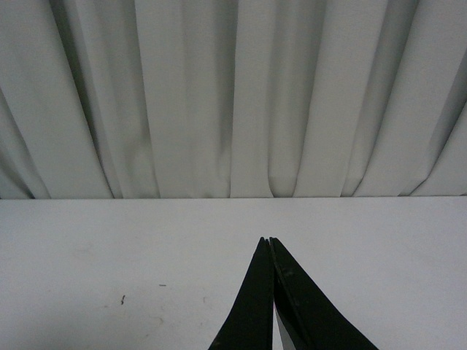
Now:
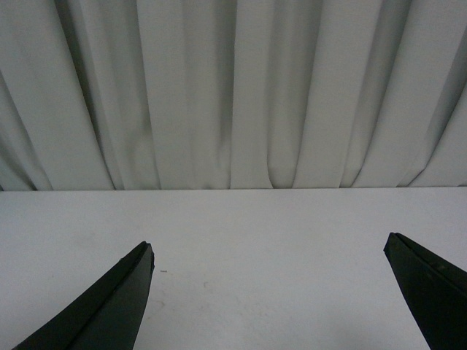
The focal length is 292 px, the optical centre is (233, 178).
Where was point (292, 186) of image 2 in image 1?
[292, 195]
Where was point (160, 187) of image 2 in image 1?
[159, 196]
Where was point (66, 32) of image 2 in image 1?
[63, 41]
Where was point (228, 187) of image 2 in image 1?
[228, 195]
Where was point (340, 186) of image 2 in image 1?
[341, 195]
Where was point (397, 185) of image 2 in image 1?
[398, 194]
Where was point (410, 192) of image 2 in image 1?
[412, 201]
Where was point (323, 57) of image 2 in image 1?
[325, 67]
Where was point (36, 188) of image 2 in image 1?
[34, 196]
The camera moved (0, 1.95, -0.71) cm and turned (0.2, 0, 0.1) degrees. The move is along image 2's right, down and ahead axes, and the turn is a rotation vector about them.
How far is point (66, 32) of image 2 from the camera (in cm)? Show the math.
Match in image 1: (63, 41)
Lens distortion: small
With the camera's turn undone = (63, 41) rotated by (-0.2, 0, -0.1) degrees = (63, 43)
Shift in y = 43 − 32 = 11 px
Pixels from centre = 43 − 178 = -135 px
Depth = (focal length × move down − pixels from centre × move ahead) ÷ shift = (292 × 1.95 − (-135) × (-0.71)) ÷ 11 = (569.4 − 95.85) ÷ 11 = 473.55 ÷ 11 = 43.1 cm
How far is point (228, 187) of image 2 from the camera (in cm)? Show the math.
Match in image 1: (228, 195)
Lens distortion: small
With the camera's turn undone = (228, 195) rotated by (-0.2, 0, -0.1) degrees = (228, 196)
Shift in y = 196 − 187 = 9 px, too small to triangulate
Estimated depth ≈ 60.3 cm
